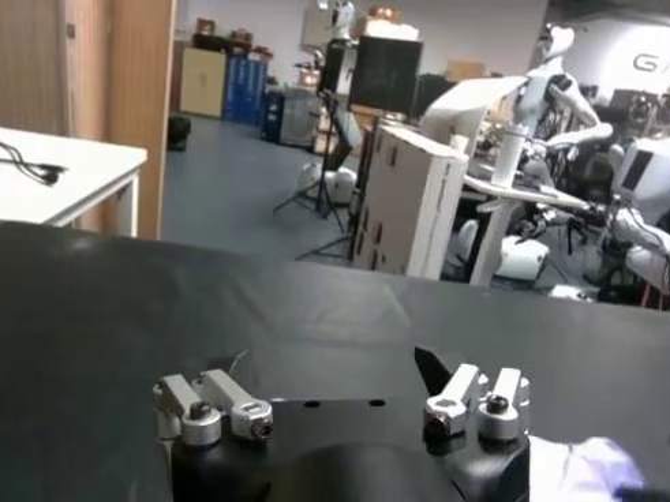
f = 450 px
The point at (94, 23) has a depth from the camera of 1.77 meters.
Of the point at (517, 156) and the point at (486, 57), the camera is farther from the point at (486, 57).
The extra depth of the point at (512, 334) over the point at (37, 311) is 0.13 meters.
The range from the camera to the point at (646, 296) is 1.97 meters.
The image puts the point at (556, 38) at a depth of 2.62 meters.
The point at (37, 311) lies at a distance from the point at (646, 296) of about 2.26 meters.
